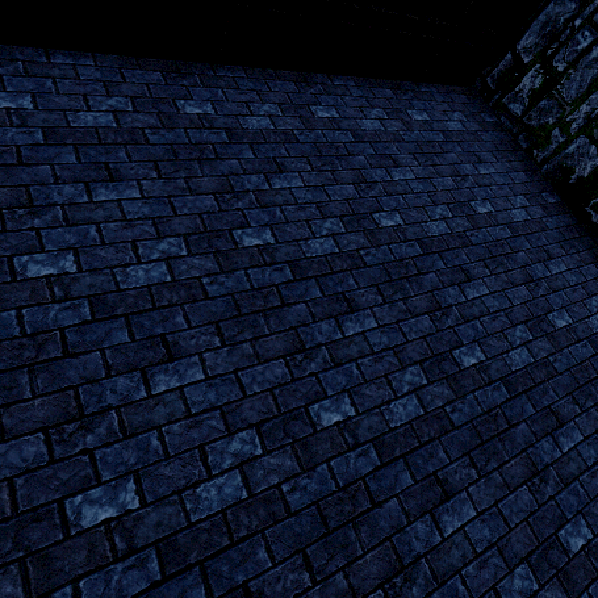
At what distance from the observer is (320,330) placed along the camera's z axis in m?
3.22

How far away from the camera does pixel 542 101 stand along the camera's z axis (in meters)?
5.87

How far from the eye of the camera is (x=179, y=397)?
2.57 metres

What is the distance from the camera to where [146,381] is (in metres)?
2.54

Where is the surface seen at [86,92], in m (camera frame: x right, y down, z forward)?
(-1.78, -1.73, 3.48)

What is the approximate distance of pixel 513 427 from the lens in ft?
11.5

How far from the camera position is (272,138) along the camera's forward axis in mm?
4123

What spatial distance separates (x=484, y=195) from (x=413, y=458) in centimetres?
349

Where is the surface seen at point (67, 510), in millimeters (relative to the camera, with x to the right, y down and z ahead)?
(-1168, 1067, 2078)

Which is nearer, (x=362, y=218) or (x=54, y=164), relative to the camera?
(x=54, y=164)

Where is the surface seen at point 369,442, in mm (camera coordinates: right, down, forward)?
(489, 993, 2927)

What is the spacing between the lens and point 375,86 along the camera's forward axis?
5.41m

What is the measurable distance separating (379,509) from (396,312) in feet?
5.16

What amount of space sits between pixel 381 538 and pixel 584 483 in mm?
2018

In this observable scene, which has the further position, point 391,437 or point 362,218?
point 362,218

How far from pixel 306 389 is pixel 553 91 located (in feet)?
18.1

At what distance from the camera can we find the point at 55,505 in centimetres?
207

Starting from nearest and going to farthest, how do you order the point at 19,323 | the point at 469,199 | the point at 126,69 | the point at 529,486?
the point at 19,323
the point at 529,486
the point at 126,69
the point at 469,199

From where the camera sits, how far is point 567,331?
4.43 meters

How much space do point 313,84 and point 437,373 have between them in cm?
352

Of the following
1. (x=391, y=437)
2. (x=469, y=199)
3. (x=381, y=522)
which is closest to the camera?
(x=381, y=522)

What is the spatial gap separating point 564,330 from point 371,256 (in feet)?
7.45

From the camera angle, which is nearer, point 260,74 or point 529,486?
point 529,486
